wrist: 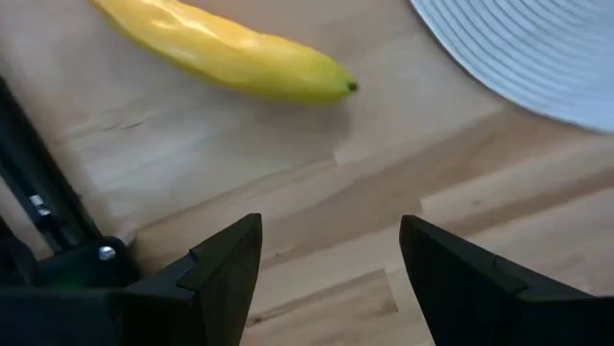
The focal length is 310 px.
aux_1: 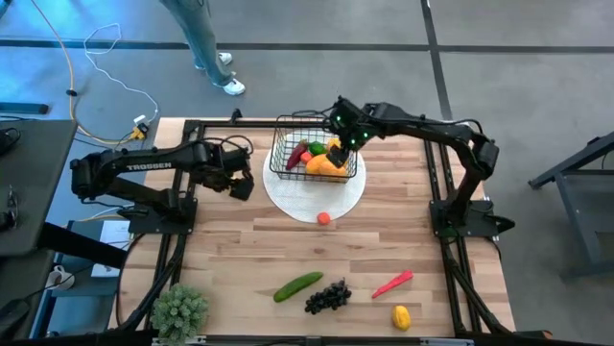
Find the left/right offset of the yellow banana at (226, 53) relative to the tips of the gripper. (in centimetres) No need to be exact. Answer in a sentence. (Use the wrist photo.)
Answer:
With respect to the gripper tips, the lateral displacement of the yellow banana at (226, 53) is 5 cm left.
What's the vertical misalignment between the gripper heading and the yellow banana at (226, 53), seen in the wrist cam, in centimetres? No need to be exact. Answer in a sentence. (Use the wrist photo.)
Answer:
The tool-frame vertical offset from the gripper line to the yellow banana at (226, 53) comes out to 6 cm up.
